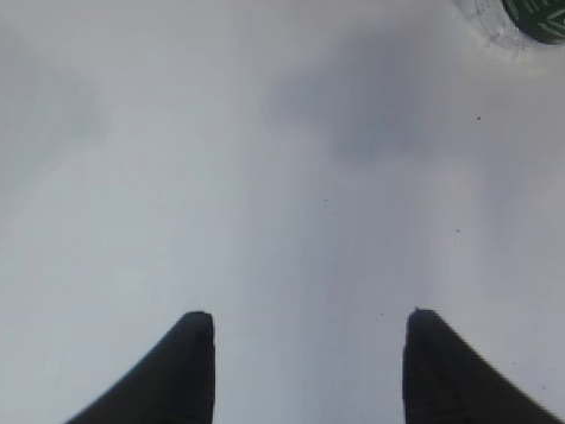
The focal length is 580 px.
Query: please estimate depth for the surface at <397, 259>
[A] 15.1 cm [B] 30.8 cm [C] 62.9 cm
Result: [B] 30.8 cm
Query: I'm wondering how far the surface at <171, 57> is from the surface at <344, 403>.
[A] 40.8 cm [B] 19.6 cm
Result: [B] 19.6 cm
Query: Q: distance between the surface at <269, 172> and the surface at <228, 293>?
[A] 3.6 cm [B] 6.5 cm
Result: [B] 6.5 cm
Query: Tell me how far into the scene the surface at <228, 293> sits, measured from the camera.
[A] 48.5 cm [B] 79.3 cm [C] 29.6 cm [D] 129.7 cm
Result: [C] 29.6 cm
